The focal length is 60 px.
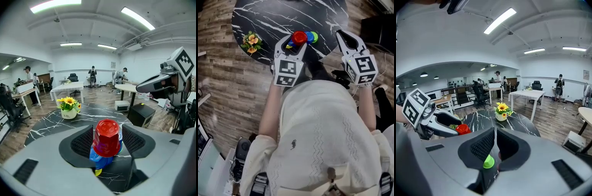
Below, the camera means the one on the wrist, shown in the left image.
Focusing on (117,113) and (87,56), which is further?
(87,56)

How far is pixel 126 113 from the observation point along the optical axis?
160.9 cm

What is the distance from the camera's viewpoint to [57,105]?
1.530 metres

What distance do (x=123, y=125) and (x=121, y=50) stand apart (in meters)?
6.131

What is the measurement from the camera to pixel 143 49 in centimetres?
219.7

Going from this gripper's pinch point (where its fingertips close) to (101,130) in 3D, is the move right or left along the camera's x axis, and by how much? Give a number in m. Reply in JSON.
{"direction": "left", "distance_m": 0.019}

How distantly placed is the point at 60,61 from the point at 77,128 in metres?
5.574

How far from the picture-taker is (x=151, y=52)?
1.764 meters

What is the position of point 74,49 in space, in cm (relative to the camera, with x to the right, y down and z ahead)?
(-200.6, -378.7, 365.9)

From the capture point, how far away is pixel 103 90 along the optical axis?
4086mm

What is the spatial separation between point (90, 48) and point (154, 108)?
567.2 cm

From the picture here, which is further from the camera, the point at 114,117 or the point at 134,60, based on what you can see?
the point at 134,60

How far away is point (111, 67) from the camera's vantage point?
15.971 ft

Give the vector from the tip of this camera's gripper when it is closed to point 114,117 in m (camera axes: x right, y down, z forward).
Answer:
(0.111, 0.114, 0.358)

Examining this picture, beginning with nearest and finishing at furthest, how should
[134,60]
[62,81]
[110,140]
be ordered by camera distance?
[110,140] → [134,60] → [62,81]

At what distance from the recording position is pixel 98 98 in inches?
112.00

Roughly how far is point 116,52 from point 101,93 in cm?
430.6

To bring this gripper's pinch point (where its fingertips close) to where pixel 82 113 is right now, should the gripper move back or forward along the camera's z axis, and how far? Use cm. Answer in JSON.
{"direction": "forward", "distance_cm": 42.2}

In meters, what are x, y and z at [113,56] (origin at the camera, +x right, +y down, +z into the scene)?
(1.273, -3.781, 4.486)

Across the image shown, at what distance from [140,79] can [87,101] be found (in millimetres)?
3356

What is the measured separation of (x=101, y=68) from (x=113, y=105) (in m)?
3.882

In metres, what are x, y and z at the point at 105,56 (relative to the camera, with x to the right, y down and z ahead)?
(0.588, -3.608, 4.391)

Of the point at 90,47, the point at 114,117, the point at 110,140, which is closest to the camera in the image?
the point at 110,140

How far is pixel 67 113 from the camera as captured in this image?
431 millimetres

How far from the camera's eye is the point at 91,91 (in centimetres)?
376.7

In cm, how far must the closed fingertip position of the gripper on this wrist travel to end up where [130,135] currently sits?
4.8

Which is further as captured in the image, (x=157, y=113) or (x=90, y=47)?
(x=90, y=47)
